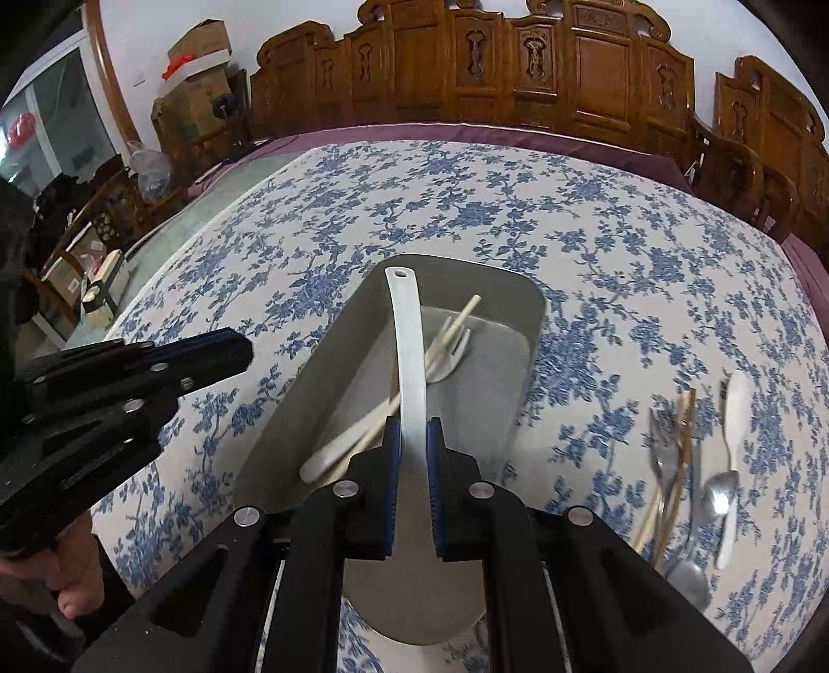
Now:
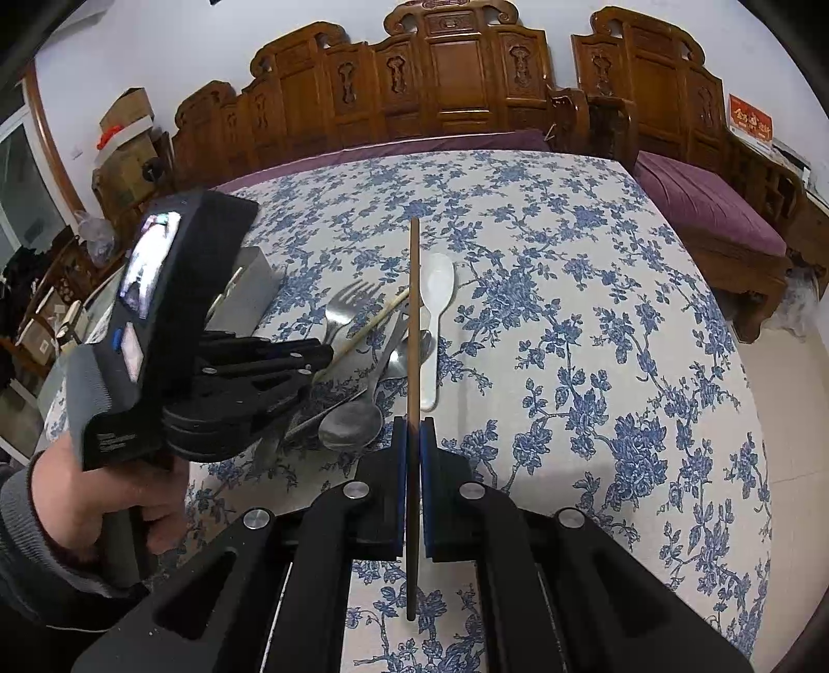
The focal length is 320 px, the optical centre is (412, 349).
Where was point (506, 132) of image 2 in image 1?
[641, 153]
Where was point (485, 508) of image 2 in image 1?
on the gripper
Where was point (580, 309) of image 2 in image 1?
[799, 451]
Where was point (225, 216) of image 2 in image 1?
moved
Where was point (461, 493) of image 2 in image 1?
on the gripper
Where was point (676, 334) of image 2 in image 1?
out of view
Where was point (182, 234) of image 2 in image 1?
moved
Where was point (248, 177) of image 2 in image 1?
[339, 131]
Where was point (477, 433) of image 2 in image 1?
[746, 579]
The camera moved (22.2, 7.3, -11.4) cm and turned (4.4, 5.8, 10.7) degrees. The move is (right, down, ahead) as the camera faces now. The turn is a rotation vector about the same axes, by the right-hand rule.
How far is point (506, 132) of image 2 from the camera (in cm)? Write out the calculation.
Same point in image 1: (641, 153)
Lens distortion: too large to triangulate
Depth by eye ≈ 96.2 cm
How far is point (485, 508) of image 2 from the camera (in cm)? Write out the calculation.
Same point in image 1: it moves with the camera, so can't triangulate
Depth by eye ≈ 7.1 cm
